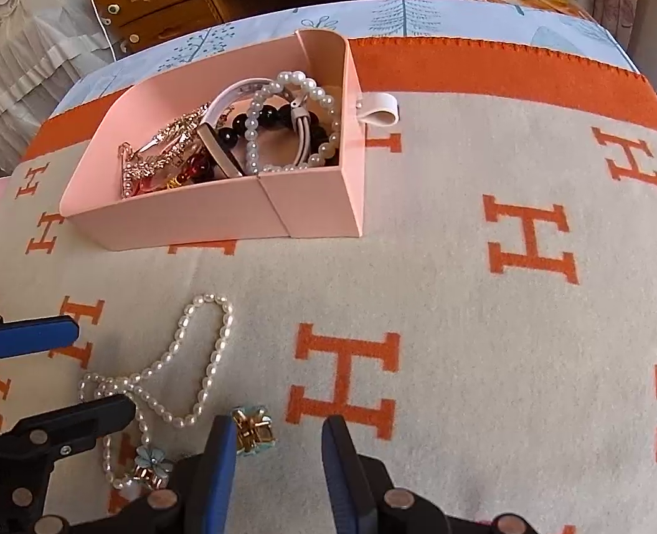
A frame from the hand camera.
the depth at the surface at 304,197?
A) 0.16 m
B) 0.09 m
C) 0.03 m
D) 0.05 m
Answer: A
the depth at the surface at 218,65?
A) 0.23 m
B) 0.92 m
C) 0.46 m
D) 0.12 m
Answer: A
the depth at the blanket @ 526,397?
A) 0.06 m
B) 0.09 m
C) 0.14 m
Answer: C
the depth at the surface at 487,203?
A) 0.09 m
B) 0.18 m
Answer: B
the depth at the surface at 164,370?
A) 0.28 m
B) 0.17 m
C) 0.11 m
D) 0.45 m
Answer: B
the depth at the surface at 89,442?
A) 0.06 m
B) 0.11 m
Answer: B
